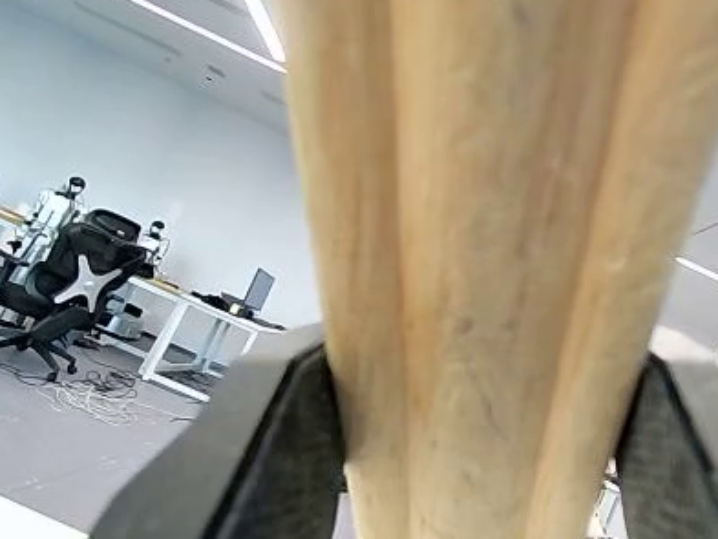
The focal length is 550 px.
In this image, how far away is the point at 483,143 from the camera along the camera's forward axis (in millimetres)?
54

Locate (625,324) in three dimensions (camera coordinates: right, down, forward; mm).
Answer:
(32, 7, 62)

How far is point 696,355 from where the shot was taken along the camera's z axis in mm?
68

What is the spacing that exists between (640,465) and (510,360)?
0.025 m

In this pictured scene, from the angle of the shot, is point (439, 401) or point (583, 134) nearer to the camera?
point (583, 134)

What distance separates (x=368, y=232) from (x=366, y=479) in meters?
0.045

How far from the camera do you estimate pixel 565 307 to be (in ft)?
0.204

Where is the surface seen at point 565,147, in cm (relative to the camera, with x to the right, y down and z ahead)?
(2.1, -1.2, 5.3)

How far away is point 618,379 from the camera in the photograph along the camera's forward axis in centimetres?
6.6

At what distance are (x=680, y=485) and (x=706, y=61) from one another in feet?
0.150

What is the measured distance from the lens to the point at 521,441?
0.074m

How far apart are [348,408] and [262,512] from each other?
0.070 ft

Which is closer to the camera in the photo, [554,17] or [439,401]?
[554,17]

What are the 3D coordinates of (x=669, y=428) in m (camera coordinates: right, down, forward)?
(0.037, 0.019, 0.061)

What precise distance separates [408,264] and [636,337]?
0.029m

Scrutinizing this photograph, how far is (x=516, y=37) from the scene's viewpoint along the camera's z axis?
0.048m

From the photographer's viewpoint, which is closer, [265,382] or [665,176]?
[665,176]

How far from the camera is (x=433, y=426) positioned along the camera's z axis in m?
0.076

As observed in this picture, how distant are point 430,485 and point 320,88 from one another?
58 mm

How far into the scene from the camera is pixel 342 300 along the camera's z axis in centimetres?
7.0

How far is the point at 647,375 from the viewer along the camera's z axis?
6.9 centimetres
